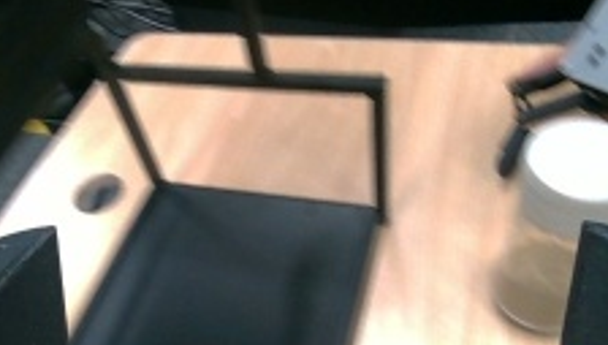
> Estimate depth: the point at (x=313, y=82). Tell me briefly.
From the viewpoint of this photo, the point at (x=313, y=82) is 42.5 cm away.
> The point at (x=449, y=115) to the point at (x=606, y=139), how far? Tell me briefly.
The distance from the point at (x=449, y=115) to the point at (x=606, y=139) is 21.6 cm.
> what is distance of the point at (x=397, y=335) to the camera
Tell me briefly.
From the viewpoint of this photo, the point at (x=397, y=335) is 40.3 cm away.
